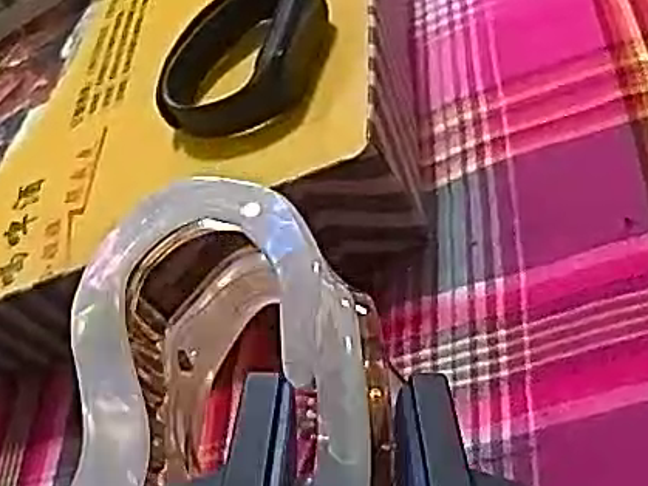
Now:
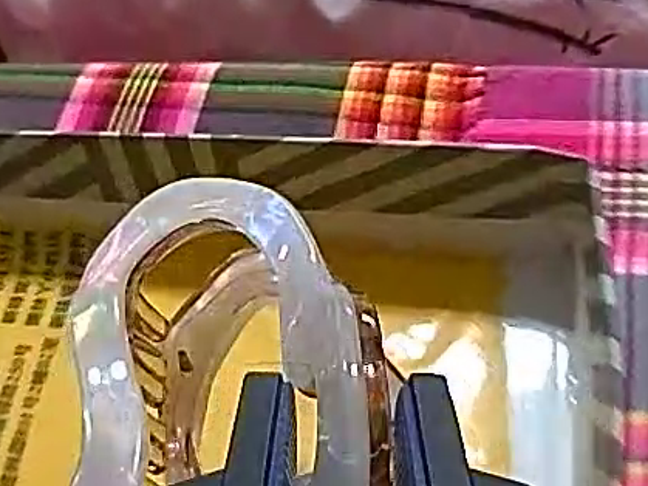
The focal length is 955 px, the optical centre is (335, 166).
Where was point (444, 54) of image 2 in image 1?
out of view
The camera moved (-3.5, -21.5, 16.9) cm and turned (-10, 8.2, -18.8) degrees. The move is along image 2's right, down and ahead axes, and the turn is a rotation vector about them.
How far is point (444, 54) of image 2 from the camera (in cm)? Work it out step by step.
Same point in image 1: out of view, so can't triangulate
Estimated depth ~ 40.1 cm
